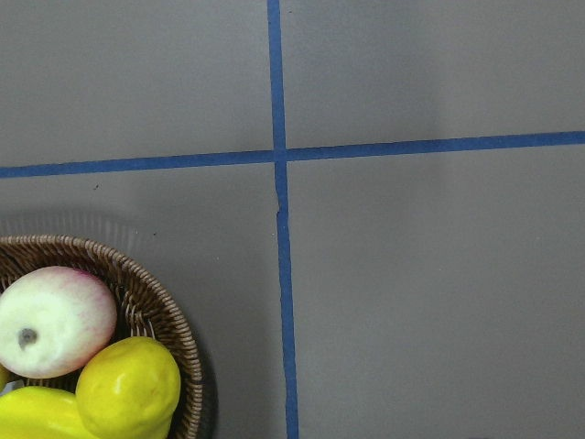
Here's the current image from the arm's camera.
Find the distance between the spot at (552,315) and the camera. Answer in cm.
33.6cm from the camera.
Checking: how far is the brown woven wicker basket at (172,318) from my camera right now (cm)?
I'd say 31.7cm.
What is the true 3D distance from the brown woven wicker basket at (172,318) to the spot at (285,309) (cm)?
The distance is about 9.1cm.
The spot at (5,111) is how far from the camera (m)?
I'd estimate 0.368m.
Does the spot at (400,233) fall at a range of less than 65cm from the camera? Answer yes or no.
Yes.
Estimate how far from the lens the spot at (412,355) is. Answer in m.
Looks like 0.346m.
